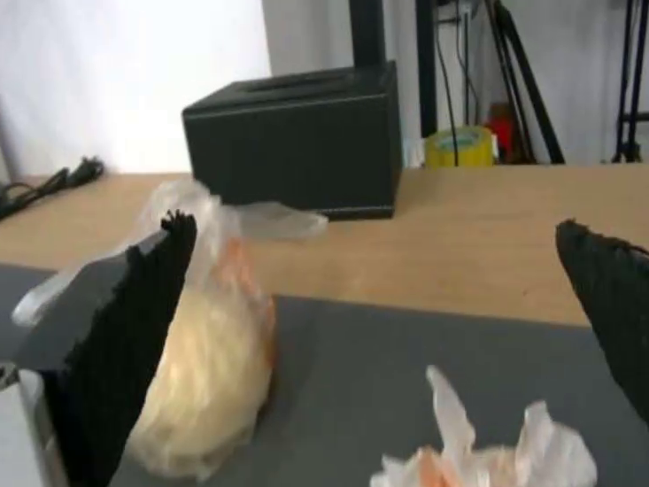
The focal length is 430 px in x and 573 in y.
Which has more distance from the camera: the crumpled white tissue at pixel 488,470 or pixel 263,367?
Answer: pixel 263,367
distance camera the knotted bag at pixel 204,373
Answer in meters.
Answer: approx. 0.201 meters
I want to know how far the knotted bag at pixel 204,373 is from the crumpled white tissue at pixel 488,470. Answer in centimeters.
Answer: approx. 12.4 centimeters
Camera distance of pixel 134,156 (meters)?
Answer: approx. 0.681 meters
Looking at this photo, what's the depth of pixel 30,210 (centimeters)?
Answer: approx. 60.9 centimeters
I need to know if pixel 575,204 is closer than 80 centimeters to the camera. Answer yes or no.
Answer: yes
